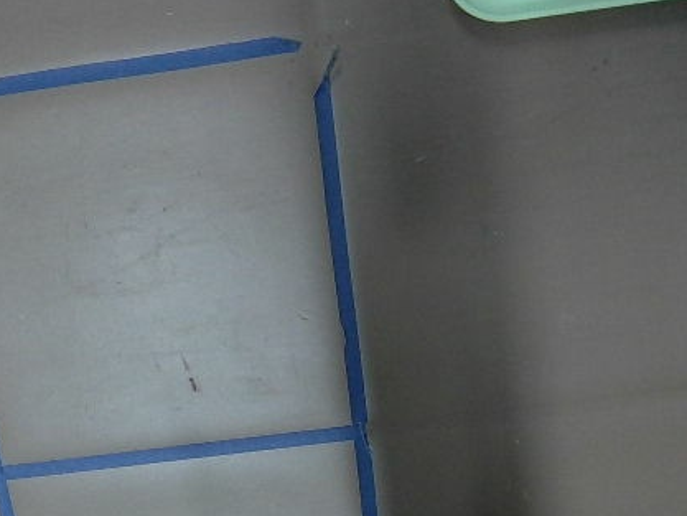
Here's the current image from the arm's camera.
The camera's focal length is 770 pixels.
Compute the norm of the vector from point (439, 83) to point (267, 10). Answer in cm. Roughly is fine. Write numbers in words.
Eleven centimetres

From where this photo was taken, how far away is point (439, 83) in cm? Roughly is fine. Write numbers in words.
Forty-six centimetres

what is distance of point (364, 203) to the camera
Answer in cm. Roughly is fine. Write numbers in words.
Forty-seven centimetres

